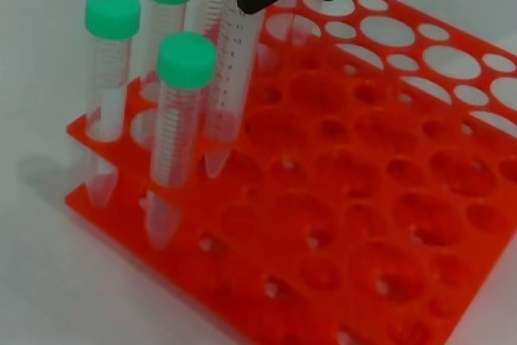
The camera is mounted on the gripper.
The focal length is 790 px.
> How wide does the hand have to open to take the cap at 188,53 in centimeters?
2.0 centimeters.
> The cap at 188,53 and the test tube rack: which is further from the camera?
The test tube rack.
